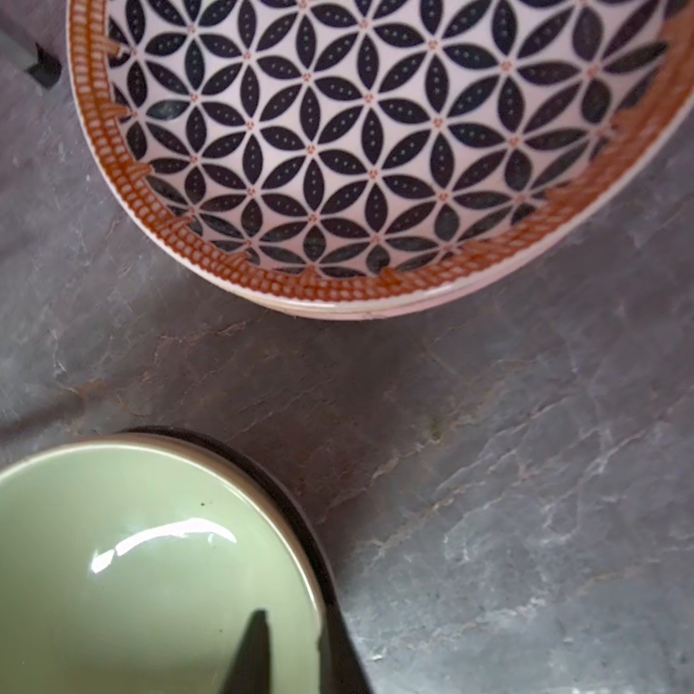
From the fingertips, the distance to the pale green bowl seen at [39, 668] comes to 0.10 m.
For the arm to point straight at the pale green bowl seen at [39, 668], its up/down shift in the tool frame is 0.05 m down.
